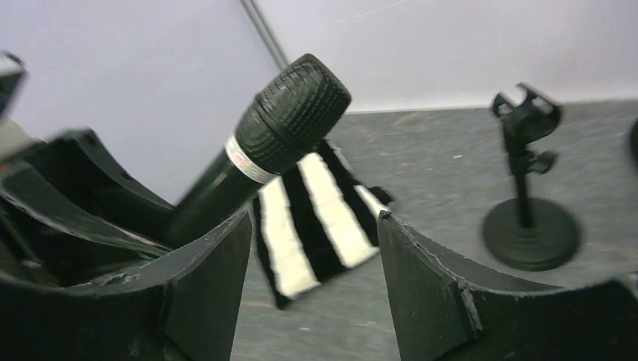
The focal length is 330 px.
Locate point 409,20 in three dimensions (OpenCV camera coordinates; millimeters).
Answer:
(186, -325, 653)

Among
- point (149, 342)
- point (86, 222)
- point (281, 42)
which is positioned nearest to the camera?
point (149, 342)

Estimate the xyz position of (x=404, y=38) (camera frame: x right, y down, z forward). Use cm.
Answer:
(18.5, -30.4, 68.7)

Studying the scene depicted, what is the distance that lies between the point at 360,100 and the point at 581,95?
474mm

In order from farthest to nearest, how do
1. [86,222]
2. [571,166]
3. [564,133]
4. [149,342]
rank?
[564,133]
[571,166]
[86,222]
[149,342]

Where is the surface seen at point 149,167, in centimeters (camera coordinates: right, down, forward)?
(-38.0, -3.2, 73.1)

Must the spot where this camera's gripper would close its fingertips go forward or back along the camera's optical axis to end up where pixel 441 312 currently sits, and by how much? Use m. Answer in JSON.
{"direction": "back", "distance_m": 0.073}

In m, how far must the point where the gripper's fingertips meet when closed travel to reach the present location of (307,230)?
0.447

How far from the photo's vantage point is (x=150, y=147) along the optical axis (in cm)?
72.5

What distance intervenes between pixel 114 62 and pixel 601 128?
0.879 meters

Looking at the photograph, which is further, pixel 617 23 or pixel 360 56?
pixel 360 56

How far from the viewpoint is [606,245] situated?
1.237 ft

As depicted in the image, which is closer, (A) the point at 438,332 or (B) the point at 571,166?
(A) the point at 438,332

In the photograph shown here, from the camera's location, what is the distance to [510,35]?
1.868ft

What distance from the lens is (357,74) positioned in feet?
2.705

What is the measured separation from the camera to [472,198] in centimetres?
51.4

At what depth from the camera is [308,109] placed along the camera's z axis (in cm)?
16.7

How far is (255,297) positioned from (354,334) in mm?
210

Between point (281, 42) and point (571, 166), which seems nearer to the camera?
point (571, 166)

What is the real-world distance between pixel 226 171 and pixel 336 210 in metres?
0.410

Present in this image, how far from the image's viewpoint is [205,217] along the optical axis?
0.200 m

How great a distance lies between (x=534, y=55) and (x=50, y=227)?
0.705m

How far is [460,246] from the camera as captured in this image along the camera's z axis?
0.462m

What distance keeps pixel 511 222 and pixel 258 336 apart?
409mm

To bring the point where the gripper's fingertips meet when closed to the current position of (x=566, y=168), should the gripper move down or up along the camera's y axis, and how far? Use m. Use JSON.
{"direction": "up", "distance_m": 0.037}

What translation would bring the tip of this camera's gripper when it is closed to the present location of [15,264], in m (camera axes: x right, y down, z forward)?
(-0.163, 0.028, 0.026)

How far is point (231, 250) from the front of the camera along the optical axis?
0.377ft
